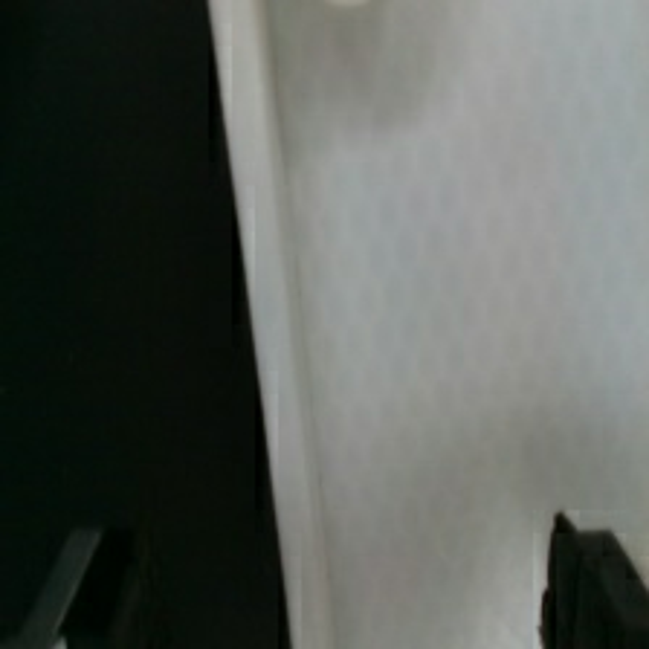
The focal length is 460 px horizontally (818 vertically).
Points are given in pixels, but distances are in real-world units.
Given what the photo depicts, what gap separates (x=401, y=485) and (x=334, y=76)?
0.208ft

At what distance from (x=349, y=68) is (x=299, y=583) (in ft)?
0.26

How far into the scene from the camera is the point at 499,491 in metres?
0.13

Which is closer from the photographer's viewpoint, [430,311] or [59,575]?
[59,575]

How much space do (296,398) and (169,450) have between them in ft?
0.12

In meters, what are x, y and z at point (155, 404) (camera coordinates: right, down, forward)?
(-0.046, 0.013, 0.122)

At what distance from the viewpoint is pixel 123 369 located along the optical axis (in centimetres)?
12.0

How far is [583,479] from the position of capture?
12.7 centimetres

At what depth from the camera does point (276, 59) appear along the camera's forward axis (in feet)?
0.35

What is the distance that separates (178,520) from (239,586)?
20 millimetres

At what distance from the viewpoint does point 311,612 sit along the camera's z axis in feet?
0.43

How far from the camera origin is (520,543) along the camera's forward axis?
0.425ft

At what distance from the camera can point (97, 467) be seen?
0.408 feet

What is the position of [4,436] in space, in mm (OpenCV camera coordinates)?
(-86, 17, 122)

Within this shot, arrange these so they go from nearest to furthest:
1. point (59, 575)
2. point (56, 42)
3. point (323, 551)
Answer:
point (59, 575) < point (56, 42) < point (323, 551)

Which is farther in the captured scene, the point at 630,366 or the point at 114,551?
the point at 630,366

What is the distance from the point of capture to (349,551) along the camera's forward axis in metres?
0.13

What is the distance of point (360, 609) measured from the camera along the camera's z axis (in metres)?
0.13

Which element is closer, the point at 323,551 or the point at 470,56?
the point at 470,56

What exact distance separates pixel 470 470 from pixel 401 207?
0.05 m

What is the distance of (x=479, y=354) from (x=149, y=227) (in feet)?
0.28

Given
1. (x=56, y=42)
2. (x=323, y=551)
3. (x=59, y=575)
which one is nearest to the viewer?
(x=59, y=575)

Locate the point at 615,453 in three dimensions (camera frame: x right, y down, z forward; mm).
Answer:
(78, 21, 126)
